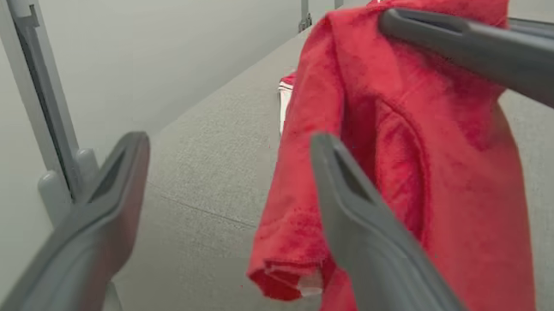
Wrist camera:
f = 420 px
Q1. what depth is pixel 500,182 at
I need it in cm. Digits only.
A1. 16

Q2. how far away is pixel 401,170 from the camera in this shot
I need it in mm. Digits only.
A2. 150

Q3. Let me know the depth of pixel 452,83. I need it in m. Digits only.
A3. 0.16

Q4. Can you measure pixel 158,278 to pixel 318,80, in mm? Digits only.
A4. 376

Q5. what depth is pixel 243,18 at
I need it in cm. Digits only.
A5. 118

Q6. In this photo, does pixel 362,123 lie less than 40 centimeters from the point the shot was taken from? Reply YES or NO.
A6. YES

